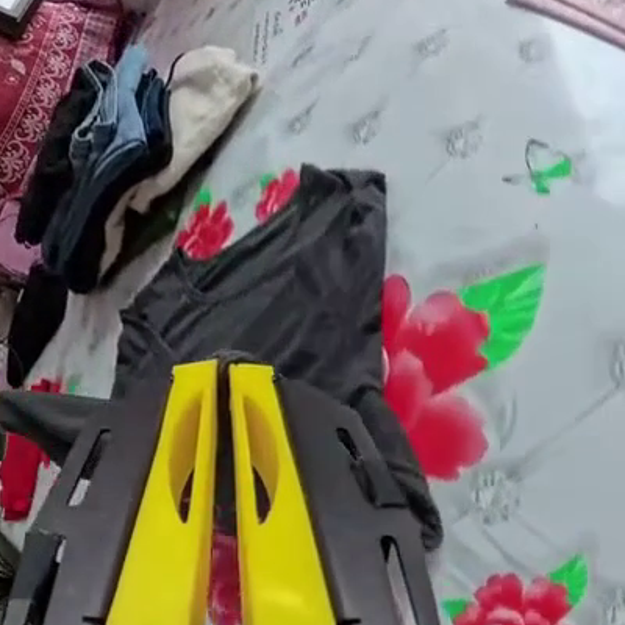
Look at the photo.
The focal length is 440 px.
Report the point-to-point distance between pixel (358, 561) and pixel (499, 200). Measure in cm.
Estimated: 32.1 cm.

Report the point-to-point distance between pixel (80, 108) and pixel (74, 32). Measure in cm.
Estimated: 108.9 cm.

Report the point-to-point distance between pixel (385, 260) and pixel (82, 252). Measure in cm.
Estimated: 58.1 cm.

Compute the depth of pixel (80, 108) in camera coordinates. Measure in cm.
I'd estimate 61.4 cm.

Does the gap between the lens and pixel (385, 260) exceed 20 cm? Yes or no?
Yes

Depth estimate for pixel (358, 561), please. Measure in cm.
Approximately 6.6 cm.

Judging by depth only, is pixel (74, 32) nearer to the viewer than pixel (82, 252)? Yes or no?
No

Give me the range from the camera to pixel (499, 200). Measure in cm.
I'd estimate 32.8 cm.

